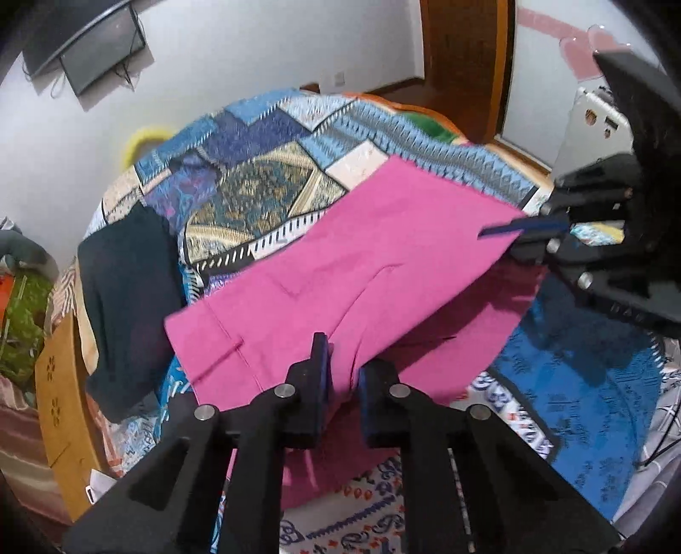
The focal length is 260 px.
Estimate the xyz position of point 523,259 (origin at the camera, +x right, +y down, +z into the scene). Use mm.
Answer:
(99, -8, 117)

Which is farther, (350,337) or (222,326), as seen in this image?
(222,326)

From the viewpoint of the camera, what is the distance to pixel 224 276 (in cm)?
27.9

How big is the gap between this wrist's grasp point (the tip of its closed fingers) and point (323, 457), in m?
0.060

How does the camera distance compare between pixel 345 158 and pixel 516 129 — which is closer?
pixel 345 158

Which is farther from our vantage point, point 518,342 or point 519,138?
point 519,138

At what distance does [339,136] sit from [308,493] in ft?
1.619

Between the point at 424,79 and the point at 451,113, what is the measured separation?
0.602m

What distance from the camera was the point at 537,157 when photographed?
948 millimetres

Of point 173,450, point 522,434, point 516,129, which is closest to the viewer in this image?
point 173,450

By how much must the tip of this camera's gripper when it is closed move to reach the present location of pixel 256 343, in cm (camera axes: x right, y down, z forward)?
(-5.7, 1.1, 3.4)

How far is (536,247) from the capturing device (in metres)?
0.111

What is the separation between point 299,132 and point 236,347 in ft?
1.527

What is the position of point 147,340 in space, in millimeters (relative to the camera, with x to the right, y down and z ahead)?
(-231, 78, 240)

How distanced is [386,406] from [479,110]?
2.129 metres

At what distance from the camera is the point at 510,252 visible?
0.125m

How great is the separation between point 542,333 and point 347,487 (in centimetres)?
16.2

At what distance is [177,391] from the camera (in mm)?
164

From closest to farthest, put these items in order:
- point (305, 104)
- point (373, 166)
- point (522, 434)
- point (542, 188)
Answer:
point (522, 434), point (542, 188), point (373, 166), point (305, 104)

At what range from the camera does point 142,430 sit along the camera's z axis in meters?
0.241

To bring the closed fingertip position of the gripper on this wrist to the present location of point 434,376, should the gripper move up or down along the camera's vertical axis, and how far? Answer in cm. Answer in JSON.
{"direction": "down", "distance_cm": 2.2}

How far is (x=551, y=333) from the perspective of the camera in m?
0.143

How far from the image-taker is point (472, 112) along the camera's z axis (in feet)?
4.789

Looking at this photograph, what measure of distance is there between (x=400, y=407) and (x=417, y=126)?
1.464ft

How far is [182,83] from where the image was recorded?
85.7 centimetres

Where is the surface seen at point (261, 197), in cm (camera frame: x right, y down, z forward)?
(-11.3, -11.0, 34.8)

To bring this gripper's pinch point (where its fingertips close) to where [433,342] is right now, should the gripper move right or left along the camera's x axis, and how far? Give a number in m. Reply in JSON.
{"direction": "right", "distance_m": 0.056}
